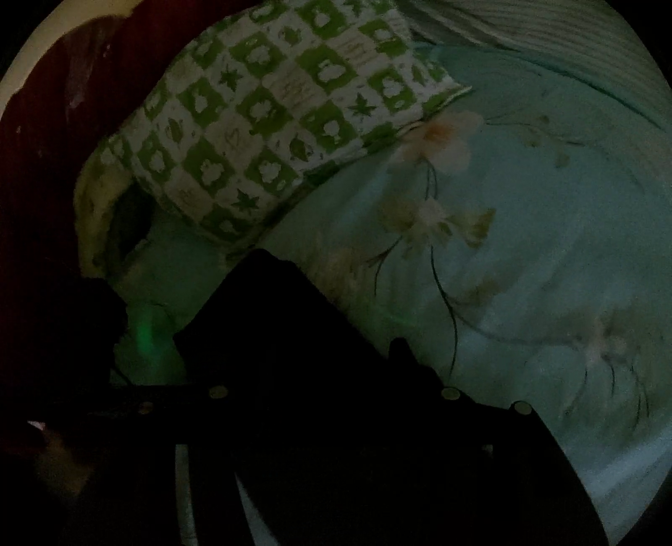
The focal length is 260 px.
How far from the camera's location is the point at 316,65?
0.156 m

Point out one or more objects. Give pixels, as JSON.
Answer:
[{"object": "green-and-white checked pillow", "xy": [273, 125]}, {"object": "pants", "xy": [293, 357]}, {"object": "white ribbed blanket", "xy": [524, 33]}]

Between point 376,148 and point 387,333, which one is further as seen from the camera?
point 376,148

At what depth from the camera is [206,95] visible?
162mm

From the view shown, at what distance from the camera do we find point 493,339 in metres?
0.119

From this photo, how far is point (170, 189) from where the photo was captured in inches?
8.27

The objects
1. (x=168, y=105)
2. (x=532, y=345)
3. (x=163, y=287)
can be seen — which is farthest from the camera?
(x=163, y=287)

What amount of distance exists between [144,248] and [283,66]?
0.274 m

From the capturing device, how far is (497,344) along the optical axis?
4.60 inches

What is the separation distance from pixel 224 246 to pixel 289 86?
0.178 m

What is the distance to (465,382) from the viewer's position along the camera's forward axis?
0.115m

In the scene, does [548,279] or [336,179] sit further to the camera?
[336,179]

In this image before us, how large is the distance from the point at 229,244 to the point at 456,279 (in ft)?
0.732

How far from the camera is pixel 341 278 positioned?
182mm

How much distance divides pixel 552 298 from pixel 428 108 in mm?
191

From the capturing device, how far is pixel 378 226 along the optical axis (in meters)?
0.181

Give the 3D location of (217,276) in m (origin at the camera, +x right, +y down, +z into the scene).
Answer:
(-0.132, -0.001, 0.273)

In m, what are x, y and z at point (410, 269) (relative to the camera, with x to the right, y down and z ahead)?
(0.048, -0.004, 0.156)
